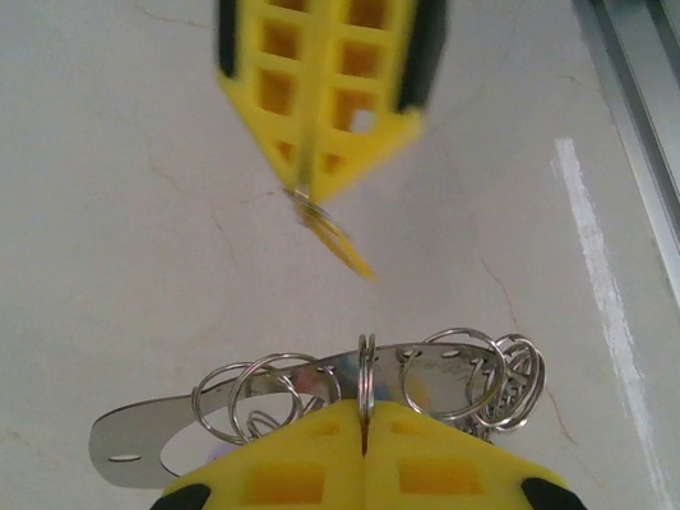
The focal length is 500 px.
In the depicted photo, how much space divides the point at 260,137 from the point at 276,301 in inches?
6.05

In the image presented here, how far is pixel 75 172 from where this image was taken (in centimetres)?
31.6

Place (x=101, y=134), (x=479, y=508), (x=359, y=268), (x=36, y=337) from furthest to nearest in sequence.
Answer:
(x=101, y=134) > (x=36, y=337) > (x=359, y=268) > (x=479, y=508)

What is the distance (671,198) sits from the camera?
9.79 inches

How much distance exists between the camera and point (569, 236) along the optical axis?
0.251 meters

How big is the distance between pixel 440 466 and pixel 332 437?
17 mm

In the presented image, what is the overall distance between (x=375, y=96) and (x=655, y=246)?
198mm

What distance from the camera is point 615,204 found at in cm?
25.1

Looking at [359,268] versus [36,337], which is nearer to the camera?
[359,268]

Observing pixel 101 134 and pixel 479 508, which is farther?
pixel 101 134

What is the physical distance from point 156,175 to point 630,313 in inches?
10.69

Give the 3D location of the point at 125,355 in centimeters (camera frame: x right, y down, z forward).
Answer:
(-11.7, 5.5, 27.8)

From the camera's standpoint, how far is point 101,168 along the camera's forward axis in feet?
1.029

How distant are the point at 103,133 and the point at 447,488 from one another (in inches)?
12.52

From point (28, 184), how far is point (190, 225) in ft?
0.385

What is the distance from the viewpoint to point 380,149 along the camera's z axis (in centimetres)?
12.2

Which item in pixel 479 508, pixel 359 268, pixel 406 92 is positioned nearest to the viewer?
pixel 479 508

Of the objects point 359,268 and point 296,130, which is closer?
point 296,130

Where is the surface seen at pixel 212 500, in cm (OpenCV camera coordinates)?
(-1.6, 3.0, 6.3)

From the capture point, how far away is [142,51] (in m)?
0.333

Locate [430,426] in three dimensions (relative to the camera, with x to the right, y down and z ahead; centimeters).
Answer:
(1.4, 2.7, 7.9)

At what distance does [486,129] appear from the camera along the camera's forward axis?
27.4 cm

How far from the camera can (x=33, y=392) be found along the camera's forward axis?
0.282m
